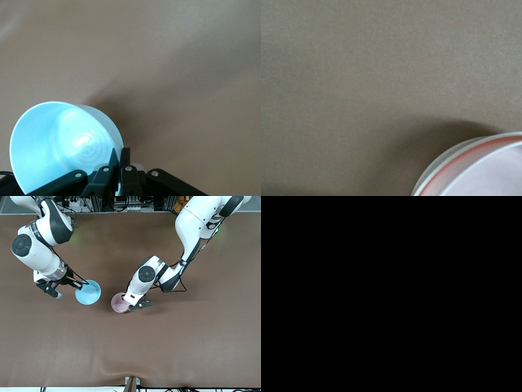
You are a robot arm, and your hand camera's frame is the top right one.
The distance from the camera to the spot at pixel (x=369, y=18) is 19.7 cm.
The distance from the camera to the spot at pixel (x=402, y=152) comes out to 20.2 cm.
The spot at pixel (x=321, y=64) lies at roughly 19.6 cm from the camera.
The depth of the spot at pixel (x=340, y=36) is 19.6 cm.
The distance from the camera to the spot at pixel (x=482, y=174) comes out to 19.9 cm.
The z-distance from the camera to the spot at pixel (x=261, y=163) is 19.6 cm.
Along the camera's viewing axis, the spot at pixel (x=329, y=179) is 20.0 cm out.
